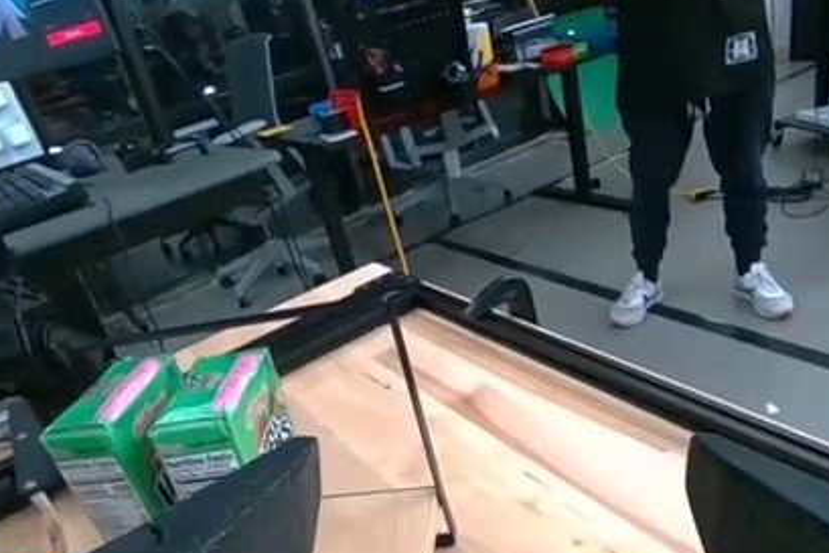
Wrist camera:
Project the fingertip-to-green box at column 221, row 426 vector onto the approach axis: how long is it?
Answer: 18.2 centimeters ahead.
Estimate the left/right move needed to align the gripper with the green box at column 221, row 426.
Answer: That's 11.7 centimeters to the left.
